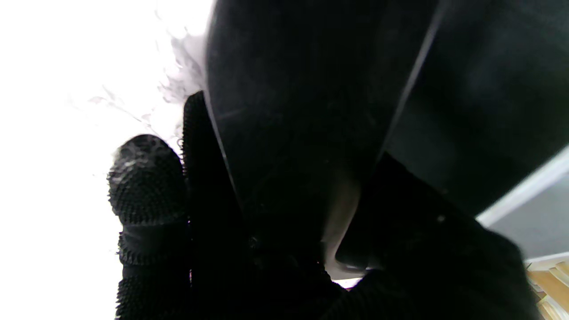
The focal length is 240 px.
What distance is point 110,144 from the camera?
4.63 inches

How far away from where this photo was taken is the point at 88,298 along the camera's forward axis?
0.301 metres

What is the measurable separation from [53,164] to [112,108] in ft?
0.175

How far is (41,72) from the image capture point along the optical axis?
87mm

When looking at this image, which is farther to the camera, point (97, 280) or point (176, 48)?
point (97, 280)

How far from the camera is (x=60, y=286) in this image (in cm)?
25.5

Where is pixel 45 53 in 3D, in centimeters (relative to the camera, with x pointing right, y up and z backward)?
(-8.1, 3.8, -8.3)

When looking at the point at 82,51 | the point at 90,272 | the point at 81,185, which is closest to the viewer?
the point at 82,51

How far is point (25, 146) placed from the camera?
11.1 cm

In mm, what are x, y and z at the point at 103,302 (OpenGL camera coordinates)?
(-234, -187, -321)

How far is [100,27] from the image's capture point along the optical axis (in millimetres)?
79

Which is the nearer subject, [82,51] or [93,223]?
[82,51]

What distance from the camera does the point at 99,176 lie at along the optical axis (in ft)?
0.439

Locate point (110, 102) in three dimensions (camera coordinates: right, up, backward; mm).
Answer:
(-70, 25, -100)

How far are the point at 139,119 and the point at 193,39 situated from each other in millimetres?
46

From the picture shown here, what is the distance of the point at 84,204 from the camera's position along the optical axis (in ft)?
0.495

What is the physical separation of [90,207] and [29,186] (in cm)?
3.2

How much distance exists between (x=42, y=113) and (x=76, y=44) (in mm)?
40

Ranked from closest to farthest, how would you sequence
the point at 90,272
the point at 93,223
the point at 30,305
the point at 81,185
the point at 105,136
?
1. the point at 105,136
2. the point at 81,185
3. the point at 93,223
4. the point at 90,272
5. the point at 30,305

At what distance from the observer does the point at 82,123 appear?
106 millimetres

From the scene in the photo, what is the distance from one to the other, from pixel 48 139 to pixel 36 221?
8.7cm

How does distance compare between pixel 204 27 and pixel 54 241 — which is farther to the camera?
pixel 54 241

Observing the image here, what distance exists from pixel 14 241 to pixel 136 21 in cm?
20.3
